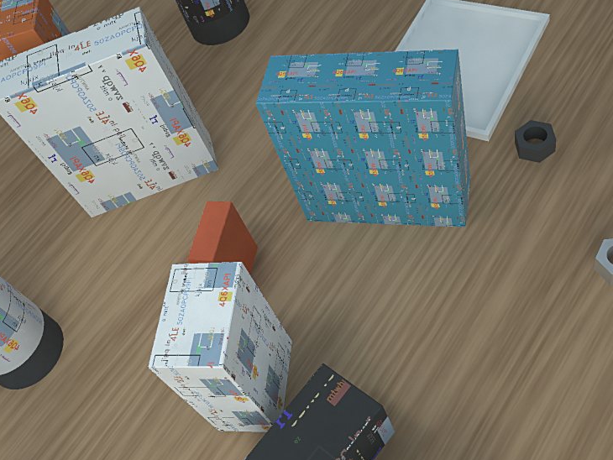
1. Need depth of the box at <222, 237> from the camera. Give it in centimetres.
70.2 cm
2. what depth is the spot at pixel <325, 180> at
Give it in centimetres.
71.6 cm
3. The spot at pixel <137, 254> — depth (centimetres)?
82.7 cm
4. Range to the nut at <535, 133> (centimetres)?
77.0 cm
5. From the camera, how far is the spot at pixel <463, 220> (centimetres)?
72.7 cm
